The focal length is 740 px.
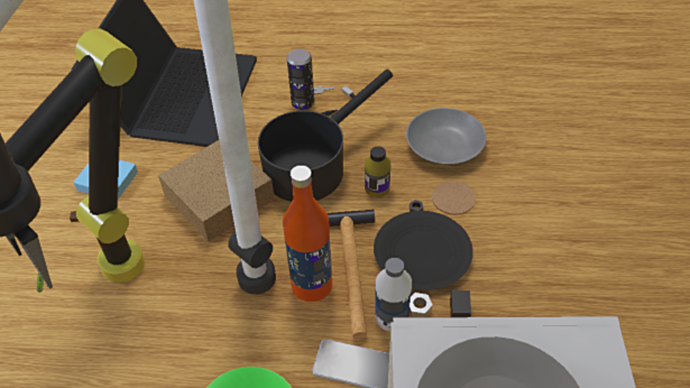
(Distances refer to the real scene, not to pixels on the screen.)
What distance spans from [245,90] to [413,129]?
0.409m

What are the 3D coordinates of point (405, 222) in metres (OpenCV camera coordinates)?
(0.117, 0.055, 1.422)

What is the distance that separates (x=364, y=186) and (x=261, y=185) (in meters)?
0.213

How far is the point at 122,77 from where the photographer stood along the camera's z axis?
1105 mm

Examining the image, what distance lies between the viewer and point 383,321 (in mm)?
1262

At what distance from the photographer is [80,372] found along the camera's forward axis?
1.237 meters

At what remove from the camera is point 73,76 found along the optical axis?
106.0cm

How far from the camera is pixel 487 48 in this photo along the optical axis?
178.0cm

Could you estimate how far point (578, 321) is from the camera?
100.8cm

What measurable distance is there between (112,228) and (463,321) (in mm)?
624

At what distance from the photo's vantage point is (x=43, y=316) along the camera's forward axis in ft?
4.306

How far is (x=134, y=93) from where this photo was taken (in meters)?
1.631

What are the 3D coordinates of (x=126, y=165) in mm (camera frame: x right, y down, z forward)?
(-452, -59, 1520)

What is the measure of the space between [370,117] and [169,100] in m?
0.455

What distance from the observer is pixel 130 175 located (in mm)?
1515

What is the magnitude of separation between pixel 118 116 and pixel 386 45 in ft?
2.703

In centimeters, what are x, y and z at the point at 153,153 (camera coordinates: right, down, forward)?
(-41.1, -8.8, 157.7)
